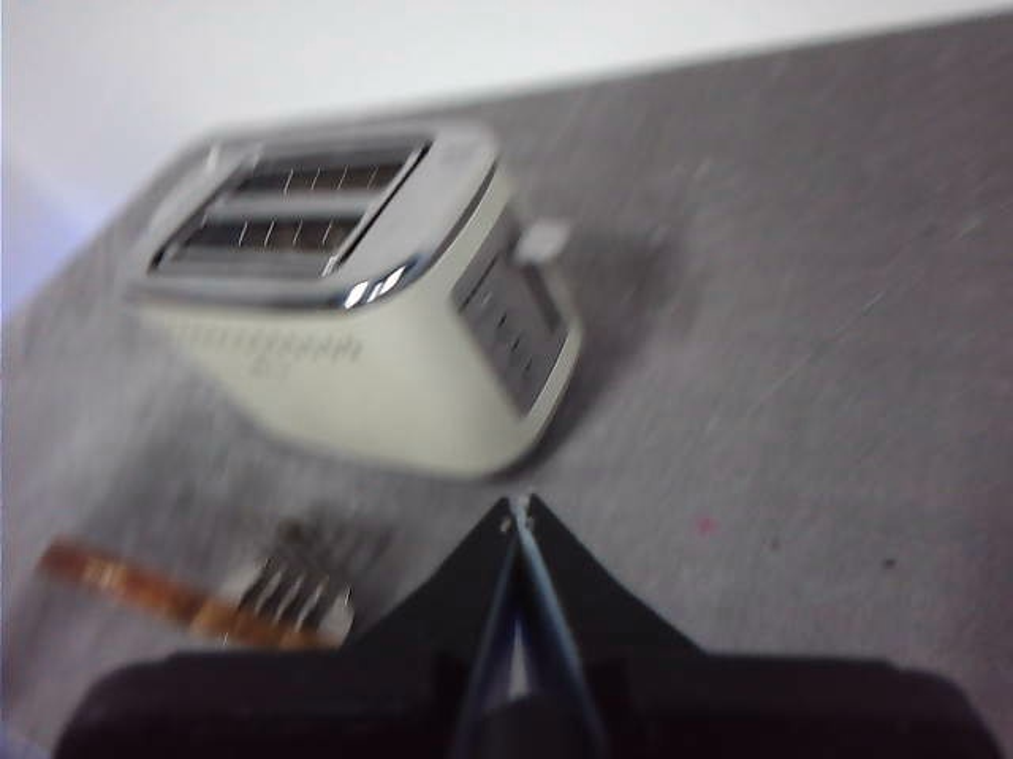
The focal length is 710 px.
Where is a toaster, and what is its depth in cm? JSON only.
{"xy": [353, 275], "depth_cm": 34.5}
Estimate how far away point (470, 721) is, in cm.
7.9
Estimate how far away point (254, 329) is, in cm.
38.9
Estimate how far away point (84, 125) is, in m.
1.193
